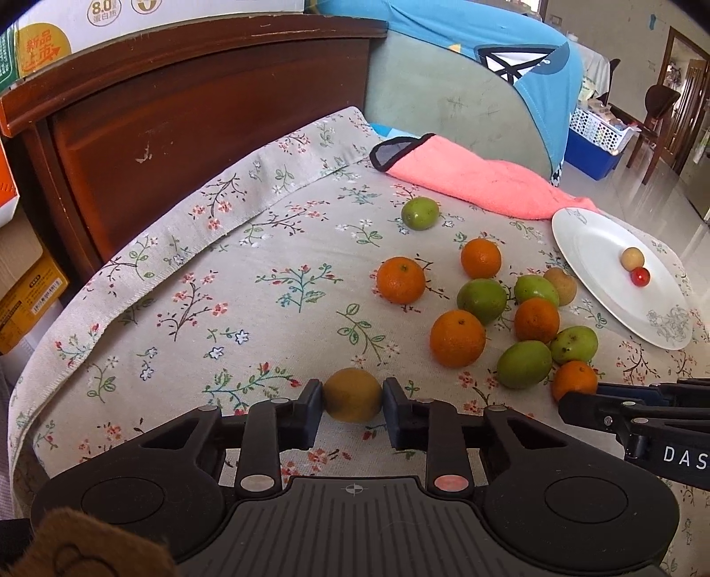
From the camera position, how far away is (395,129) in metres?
0.462

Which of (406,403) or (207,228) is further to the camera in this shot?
(207,228)

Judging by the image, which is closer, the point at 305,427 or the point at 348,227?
the point at 305,427

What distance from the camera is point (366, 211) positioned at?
293 millimetres

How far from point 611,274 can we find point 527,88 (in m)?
0.282

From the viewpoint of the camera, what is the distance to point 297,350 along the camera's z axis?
0.194 metres

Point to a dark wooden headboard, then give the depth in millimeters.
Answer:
(178, 120), 212 millimeters

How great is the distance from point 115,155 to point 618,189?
2.136m

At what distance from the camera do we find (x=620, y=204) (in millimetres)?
1229

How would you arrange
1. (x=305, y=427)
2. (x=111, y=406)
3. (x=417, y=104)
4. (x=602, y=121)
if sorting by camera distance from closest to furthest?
(x=305, y=427) < (x=111, y=406) < (x=417, y=104) < (x=602, y=121)

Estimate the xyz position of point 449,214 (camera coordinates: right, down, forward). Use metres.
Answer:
(0.091, -0.091, 0.306)

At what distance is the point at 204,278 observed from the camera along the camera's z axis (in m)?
0.230

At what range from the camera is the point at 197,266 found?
0.237 m

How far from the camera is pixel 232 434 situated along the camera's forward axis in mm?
92

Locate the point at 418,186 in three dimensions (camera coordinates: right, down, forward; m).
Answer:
(0.068, -0.131, 0.338)

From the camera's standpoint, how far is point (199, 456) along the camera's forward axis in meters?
0.068

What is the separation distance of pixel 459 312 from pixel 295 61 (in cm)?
31.4

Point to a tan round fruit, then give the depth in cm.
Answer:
(353, 394), 13.9 cm

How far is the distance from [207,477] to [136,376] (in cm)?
15.4
